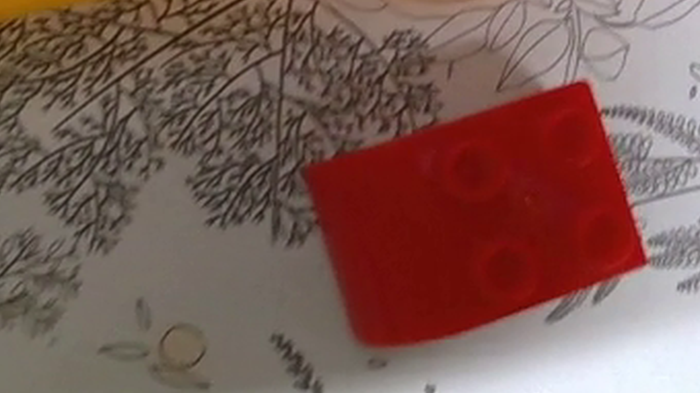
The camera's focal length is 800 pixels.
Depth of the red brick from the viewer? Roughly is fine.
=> 5 inches
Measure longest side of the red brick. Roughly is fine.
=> 2 inches
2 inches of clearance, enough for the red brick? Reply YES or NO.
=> YES
